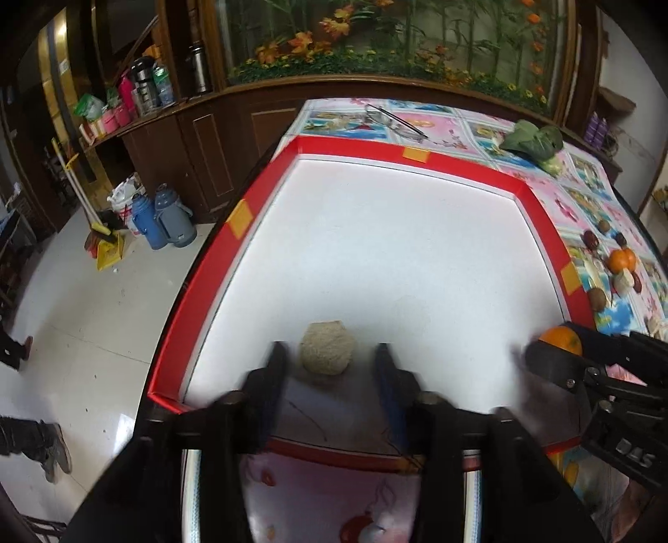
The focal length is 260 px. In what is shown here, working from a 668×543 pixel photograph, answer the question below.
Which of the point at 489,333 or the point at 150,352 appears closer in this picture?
the point at 489,333

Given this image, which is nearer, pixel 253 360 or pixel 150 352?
pixel 253 360

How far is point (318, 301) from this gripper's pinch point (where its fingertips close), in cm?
2.8

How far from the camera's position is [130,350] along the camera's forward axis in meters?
0.854

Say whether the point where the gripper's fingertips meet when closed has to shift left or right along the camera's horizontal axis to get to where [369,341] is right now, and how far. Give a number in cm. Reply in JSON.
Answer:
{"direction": "right", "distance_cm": 2.0}

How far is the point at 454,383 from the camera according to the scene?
4.39 inches

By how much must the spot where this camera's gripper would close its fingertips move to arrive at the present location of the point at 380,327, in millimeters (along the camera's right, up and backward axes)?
(26, 12, -1)

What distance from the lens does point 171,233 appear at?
3.781ft

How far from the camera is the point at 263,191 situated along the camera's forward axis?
0.182 m

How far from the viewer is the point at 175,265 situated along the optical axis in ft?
3.753

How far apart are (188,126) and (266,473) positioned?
1276 millimetres

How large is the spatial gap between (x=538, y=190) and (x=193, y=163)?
1.306 metres

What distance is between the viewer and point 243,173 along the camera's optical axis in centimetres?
123.1

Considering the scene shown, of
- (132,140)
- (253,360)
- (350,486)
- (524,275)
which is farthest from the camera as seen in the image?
(132,140)

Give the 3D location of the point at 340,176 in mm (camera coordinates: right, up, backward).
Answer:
(9, 96, -220)

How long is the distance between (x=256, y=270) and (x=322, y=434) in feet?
0.334

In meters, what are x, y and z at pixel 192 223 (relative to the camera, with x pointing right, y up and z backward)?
(-0.796, 0.340, -1.300)

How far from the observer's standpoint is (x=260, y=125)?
3.320ft

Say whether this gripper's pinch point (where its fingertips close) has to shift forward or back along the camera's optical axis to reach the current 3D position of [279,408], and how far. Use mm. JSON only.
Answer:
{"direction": "back", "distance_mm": 23}

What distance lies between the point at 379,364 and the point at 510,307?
0.345 feet

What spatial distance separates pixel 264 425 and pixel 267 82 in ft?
3.949

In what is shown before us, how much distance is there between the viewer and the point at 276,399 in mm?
86

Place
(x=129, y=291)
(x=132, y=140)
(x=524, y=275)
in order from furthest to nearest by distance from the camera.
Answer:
(x=129, y=291) > (x=132, y=140) > (x=524, y=275)

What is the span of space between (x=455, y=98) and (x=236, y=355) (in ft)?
4.079

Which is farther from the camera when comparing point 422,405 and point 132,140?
point 132,140

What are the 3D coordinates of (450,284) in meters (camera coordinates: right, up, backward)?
(0.074, -0.001, -0.148)

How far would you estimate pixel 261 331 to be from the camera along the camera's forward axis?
0.130 metres
